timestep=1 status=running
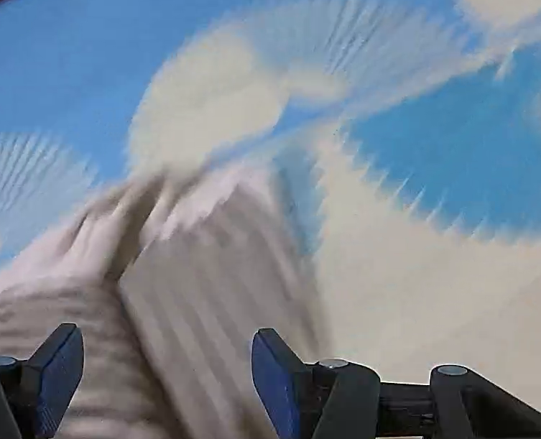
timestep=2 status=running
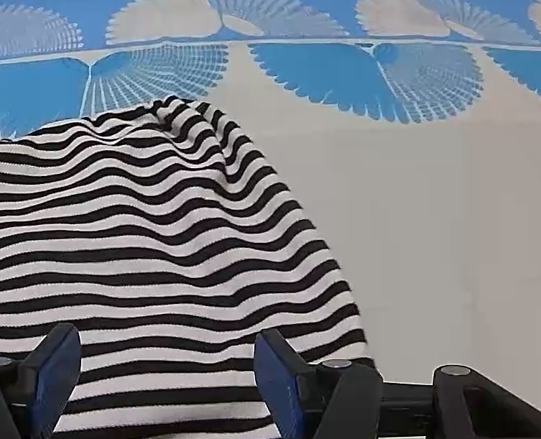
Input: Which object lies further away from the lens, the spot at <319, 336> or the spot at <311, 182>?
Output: the spot at <311, 182>
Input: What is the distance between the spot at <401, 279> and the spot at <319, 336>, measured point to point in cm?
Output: 10.8 cm
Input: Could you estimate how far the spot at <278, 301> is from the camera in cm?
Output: 27.5 cm
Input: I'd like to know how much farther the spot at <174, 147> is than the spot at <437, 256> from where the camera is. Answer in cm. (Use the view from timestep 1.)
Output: 8.9 cm
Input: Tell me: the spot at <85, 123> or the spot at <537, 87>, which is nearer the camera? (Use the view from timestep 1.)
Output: the spot at <537, 87>
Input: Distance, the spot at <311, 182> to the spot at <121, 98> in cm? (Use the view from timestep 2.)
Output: 18.6 cm
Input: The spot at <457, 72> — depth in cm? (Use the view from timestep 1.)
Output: 35.4 cm
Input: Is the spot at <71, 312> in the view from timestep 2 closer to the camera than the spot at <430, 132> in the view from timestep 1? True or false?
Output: true
